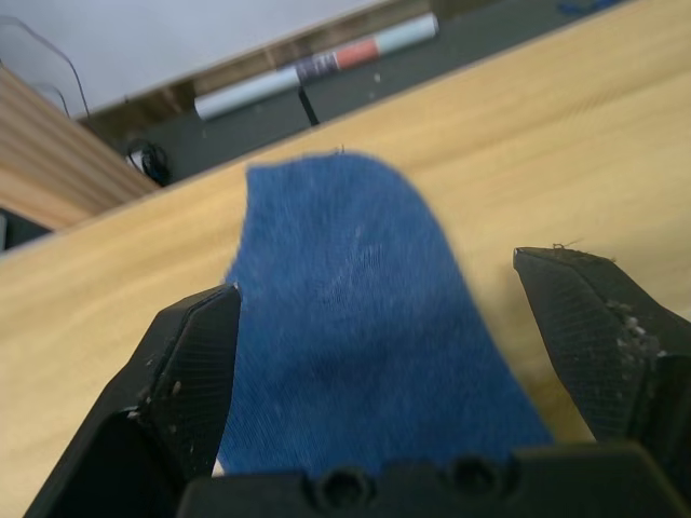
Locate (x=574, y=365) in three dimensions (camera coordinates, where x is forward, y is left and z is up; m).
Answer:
(0.082, -0.043, -0.021)

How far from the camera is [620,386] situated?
0.067 m

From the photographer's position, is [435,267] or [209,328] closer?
[209,328]

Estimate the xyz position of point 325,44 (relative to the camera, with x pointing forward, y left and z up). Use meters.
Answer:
(0.997, 0.060, 0.492)

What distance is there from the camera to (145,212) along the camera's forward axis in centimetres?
18.4

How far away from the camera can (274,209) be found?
0.160 m

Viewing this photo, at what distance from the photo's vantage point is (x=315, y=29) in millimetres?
970

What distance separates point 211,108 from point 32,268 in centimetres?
93.1

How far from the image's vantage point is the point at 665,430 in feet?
0.201

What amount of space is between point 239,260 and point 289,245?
0.020 metres

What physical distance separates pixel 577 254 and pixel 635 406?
3.3cm

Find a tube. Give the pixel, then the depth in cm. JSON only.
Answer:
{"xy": [324, 67], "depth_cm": 100.9}

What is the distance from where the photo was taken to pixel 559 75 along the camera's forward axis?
6.35 inches

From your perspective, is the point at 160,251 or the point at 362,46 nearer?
the point at 160,251

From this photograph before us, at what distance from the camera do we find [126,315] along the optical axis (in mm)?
165

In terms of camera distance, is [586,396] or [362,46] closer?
[586,396]

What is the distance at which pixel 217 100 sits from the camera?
1021 mm

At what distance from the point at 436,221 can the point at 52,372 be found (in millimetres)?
159
